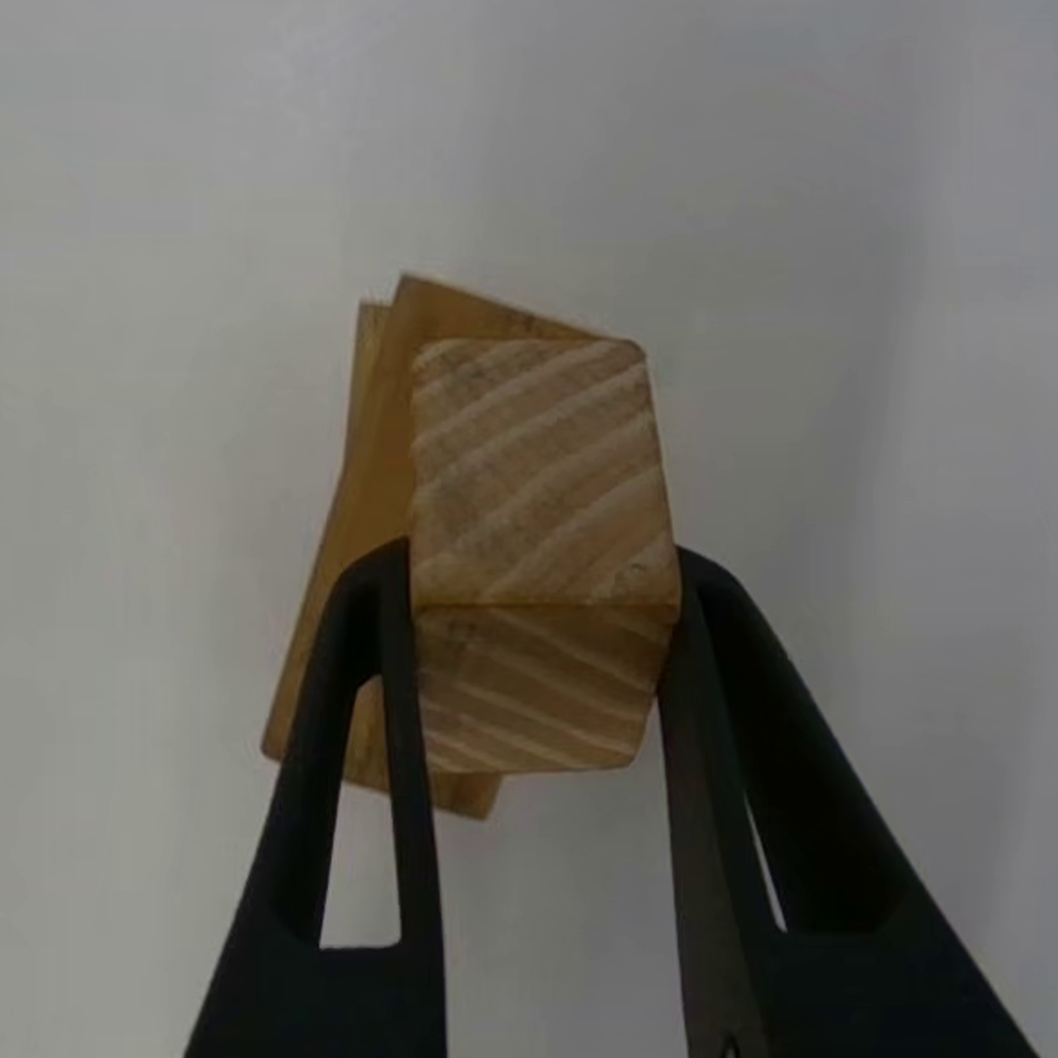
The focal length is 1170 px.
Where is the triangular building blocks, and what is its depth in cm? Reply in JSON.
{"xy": [539, 556], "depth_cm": 11.0}
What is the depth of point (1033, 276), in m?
0.16
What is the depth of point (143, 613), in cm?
17.6
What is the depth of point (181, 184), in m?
0.16
